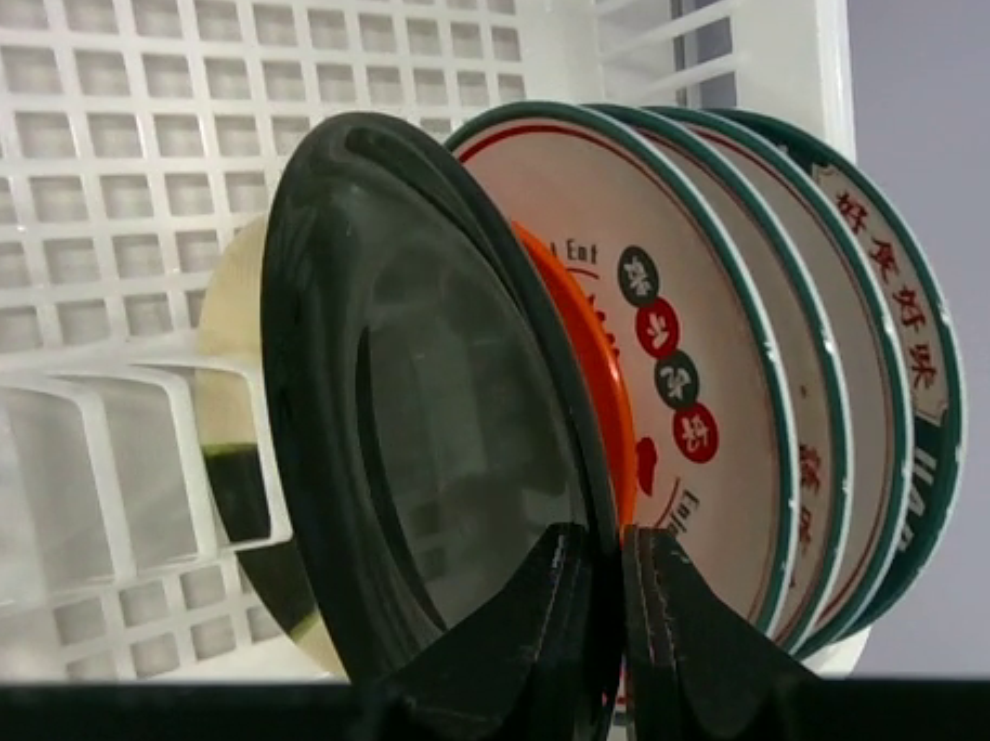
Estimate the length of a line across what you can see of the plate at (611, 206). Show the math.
True span ≈ 14.9 cm
Opposite edges: (544, 102), (788, 586)
Span in pixels = √((788 - 544)² + (586 - 102)²) = 542 px
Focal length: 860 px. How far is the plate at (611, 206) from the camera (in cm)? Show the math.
Depth = focal length × true span / span in pixels = 860 × 14.9 / 542 = 23.6 cm
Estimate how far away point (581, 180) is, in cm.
24.9
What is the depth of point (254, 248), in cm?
29.9
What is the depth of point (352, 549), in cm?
21.6
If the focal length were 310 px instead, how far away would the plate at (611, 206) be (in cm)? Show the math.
Depth = focal length × true span / span in pixels = 310 × 14.9 / 542 = 8.5 cm
